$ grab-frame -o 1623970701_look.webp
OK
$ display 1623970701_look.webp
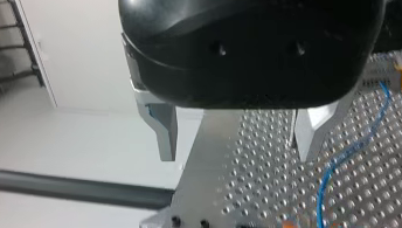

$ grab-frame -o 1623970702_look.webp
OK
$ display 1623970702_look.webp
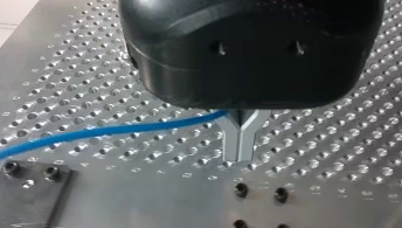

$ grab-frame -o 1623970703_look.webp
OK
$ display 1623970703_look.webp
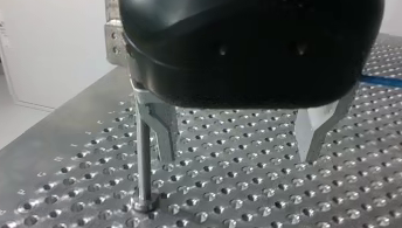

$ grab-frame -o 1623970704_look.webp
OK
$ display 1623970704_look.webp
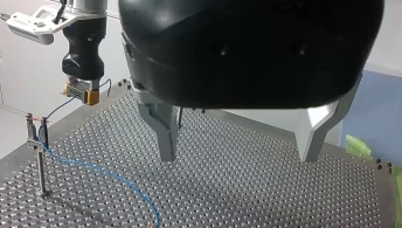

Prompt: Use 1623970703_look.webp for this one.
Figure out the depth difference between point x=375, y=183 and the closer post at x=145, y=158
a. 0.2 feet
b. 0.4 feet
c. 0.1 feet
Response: a

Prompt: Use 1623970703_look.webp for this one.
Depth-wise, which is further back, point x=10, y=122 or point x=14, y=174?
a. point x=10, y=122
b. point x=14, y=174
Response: a

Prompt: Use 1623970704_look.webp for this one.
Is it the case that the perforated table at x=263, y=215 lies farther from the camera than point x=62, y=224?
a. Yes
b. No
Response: a

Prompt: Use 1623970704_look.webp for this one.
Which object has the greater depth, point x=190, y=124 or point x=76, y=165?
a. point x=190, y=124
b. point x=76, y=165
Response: a

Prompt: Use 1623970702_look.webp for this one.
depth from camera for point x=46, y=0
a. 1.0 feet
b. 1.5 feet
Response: b

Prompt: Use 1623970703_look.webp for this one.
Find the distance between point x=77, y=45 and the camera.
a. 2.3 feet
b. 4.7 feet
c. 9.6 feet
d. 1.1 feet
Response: b

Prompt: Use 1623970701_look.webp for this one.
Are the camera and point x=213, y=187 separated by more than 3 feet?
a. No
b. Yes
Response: a

